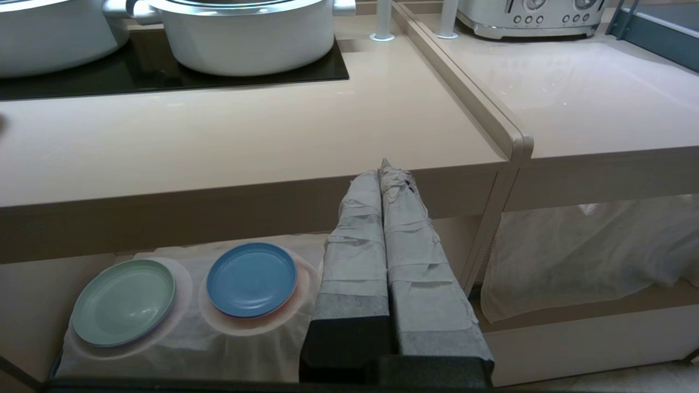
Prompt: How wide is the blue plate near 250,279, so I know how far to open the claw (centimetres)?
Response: 18.8

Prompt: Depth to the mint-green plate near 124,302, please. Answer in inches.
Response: 29.1

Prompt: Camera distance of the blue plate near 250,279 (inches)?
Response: 30.6

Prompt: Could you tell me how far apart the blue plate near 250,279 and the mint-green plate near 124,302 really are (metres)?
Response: 0.264

